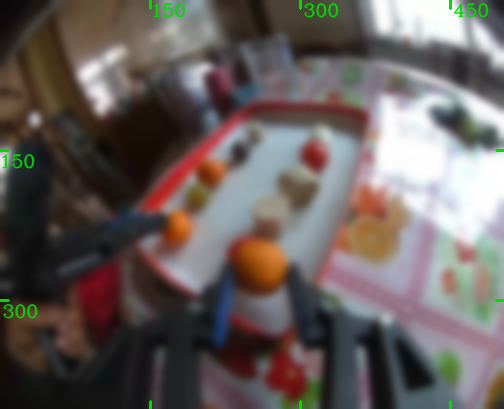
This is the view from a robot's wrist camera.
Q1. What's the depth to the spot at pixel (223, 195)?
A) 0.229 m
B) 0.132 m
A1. A) 0.229 m

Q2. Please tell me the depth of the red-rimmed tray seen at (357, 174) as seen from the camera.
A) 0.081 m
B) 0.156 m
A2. B) 0.156 m

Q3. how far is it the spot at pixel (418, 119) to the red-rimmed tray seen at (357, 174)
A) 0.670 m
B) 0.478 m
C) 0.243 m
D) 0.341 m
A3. C) 0.243 m

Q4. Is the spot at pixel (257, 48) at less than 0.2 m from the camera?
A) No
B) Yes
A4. A) No

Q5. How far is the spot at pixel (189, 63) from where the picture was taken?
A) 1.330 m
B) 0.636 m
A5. B) 0.636 m

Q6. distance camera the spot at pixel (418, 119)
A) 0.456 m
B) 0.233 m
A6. B) 0.233 m

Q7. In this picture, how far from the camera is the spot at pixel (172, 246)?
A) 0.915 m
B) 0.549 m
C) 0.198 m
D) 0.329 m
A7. C) 0.198 m

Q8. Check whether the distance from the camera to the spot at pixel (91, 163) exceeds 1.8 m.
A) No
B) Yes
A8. A) No

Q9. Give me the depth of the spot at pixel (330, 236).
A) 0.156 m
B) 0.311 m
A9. A) 0.156 m

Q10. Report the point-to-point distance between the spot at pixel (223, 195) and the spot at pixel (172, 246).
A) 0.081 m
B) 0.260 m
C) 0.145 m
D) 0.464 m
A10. A) 0.081 m

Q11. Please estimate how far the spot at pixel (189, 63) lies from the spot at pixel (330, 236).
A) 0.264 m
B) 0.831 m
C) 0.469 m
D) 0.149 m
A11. B) 0.831 m

